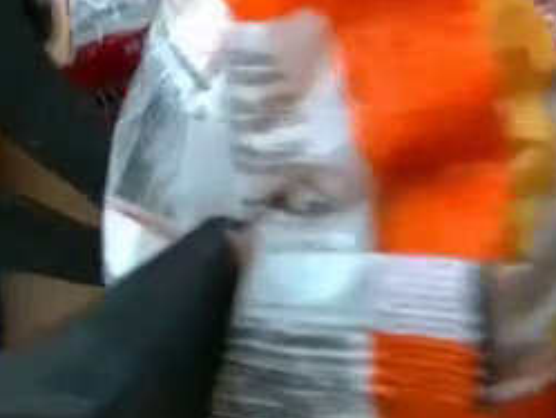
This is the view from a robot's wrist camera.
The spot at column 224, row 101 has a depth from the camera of three inches.
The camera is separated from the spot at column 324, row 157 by three inches.
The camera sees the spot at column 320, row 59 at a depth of three inches.
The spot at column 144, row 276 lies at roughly three inches from the camera.
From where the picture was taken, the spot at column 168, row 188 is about four inches away.
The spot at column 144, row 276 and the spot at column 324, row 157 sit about one inch from each other.
